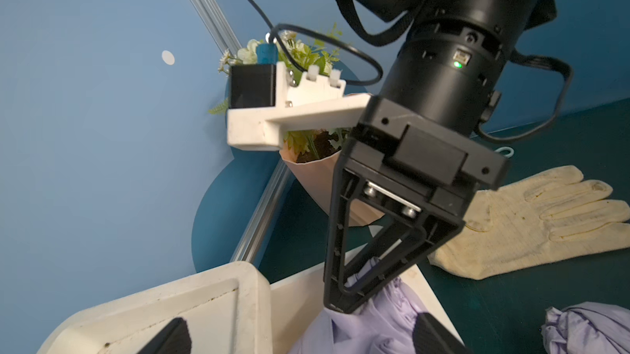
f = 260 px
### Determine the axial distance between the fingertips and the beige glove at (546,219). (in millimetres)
about 233 millimetres

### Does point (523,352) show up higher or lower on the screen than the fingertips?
lower

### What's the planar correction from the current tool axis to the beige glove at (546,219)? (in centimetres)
34.1 centimetres right; 13.3 centimetres down

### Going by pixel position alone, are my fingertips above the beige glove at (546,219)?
no

